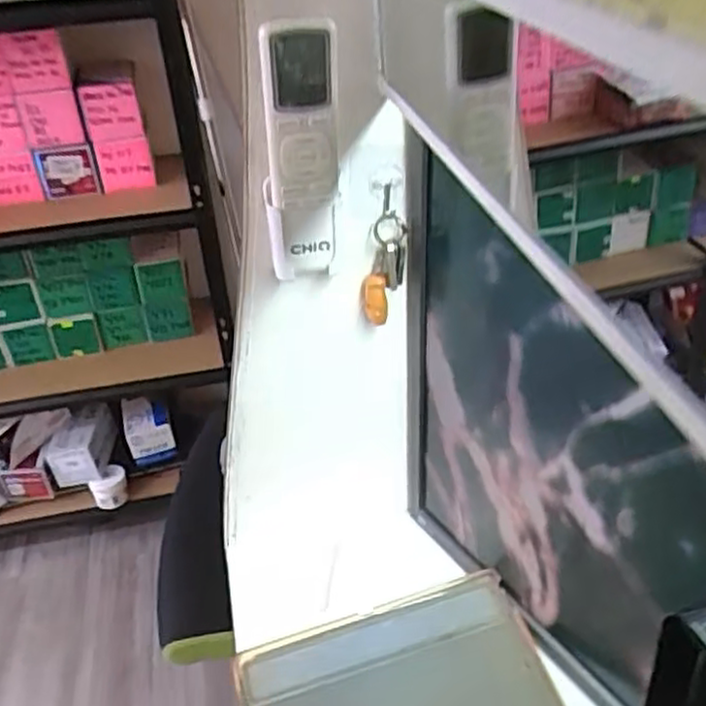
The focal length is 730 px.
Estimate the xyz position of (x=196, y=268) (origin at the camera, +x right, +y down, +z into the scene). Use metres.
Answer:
(-0.305, -0.165, 1.425)

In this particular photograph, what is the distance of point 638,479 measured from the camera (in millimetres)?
460

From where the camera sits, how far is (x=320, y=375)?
644 mm

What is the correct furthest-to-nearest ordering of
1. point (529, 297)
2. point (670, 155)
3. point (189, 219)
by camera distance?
point (670, 155) > point (189, 219) > point (529, 297)

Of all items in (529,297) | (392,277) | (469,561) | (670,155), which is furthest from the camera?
(670,155)

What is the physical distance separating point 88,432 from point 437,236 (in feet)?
3.874

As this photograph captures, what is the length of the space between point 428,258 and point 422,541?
325 millimetres

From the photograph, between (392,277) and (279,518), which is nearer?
(392,277)

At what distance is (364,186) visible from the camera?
54.4cm

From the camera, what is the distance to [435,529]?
716 mm

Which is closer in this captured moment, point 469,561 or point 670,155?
point 469,561

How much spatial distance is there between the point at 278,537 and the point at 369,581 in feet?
0.366

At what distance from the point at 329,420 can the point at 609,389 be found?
0.960 feet

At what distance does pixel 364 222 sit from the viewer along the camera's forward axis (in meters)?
0.554

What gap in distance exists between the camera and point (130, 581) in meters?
1.620

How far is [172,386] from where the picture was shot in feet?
4.867

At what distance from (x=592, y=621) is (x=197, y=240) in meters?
0.974

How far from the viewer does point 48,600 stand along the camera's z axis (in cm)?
157.3

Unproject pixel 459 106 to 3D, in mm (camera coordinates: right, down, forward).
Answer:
(73, -169, 499)

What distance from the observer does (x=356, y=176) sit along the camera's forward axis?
539 millimetres

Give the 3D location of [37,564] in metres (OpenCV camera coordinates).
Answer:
(-0.705, 0.473, 1.633)

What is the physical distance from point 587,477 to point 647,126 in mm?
1062

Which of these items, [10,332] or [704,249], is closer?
[10,332]
